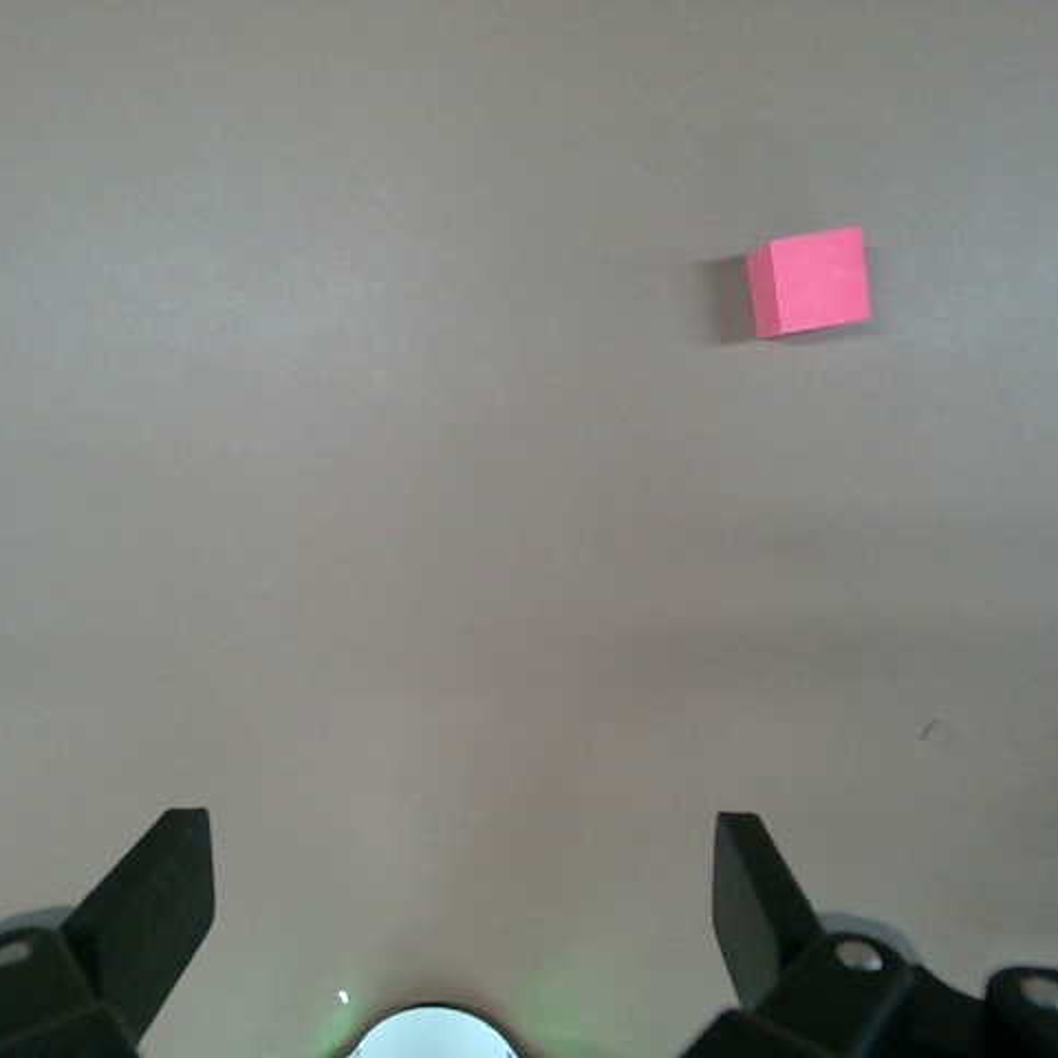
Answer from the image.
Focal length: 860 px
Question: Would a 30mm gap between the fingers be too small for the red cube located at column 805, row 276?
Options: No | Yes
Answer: Yes

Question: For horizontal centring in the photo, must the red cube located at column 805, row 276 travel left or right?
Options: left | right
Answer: left

